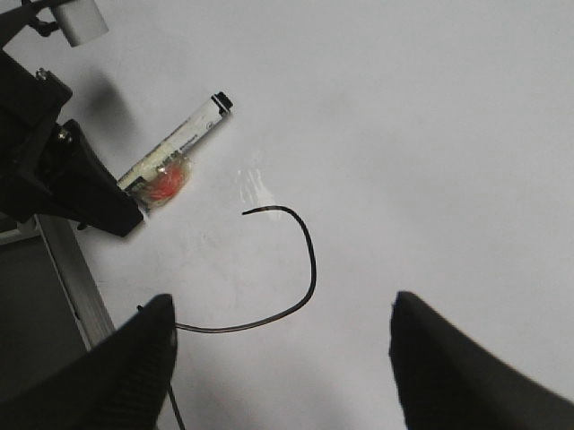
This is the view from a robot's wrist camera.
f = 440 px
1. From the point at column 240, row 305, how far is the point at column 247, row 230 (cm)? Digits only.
4.9
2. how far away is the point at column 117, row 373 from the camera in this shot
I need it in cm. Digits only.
7.6
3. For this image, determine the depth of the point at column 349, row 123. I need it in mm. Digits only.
282
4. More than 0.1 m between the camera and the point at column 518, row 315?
Yes.
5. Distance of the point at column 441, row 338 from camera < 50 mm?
No.
